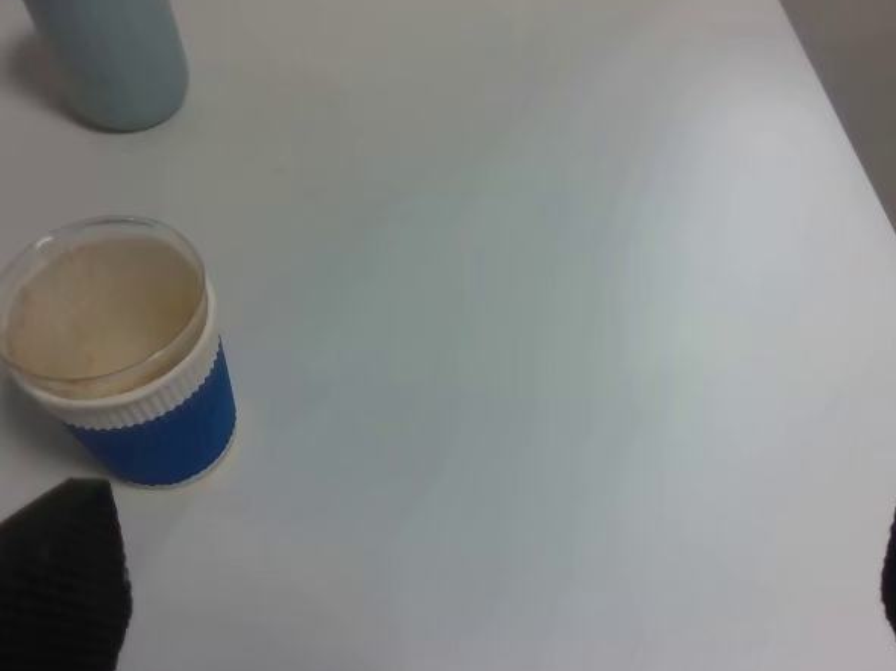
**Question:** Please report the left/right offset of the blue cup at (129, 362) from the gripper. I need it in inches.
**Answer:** 4.7 inches to the left.

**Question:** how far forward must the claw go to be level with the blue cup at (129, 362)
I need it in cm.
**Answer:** 19.0 centimetres.

